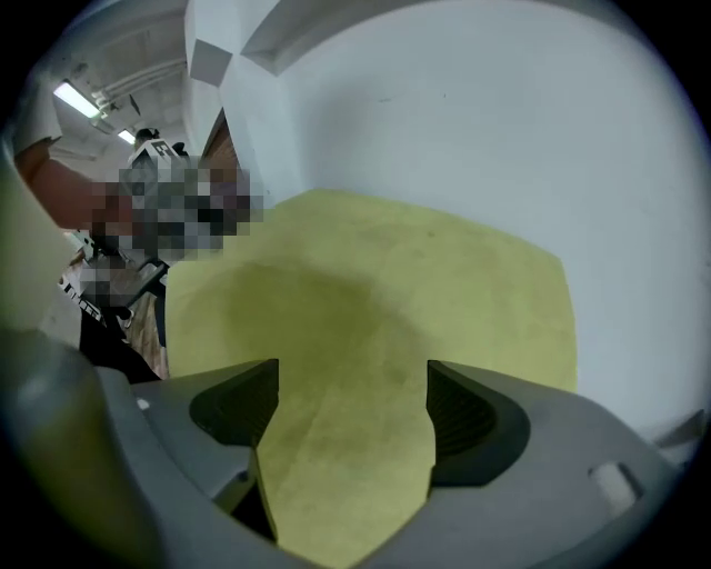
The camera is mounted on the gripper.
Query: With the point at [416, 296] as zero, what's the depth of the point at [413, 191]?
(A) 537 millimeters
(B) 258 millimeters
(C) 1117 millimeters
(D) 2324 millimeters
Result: B
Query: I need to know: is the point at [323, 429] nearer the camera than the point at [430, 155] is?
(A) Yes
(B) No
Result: A
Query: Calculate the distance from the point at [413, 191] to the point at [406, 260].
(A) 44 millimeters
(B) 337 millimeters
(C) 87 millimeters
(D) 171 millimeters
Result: B
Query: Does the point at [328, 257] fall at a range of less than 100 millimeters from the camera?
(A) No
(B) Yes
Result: A
